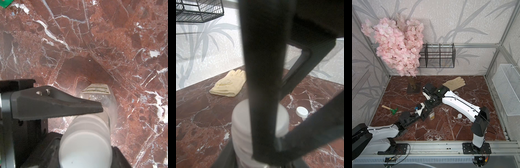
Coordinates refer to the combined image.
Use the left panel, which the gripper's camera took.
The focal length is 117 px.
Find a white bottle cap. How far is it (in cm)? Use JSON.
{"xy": [83, 152], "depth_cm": 8.3}
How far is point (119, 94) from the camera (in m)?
0.277
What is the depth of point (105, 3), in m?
0.265
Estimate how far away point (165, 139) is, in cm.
26.6
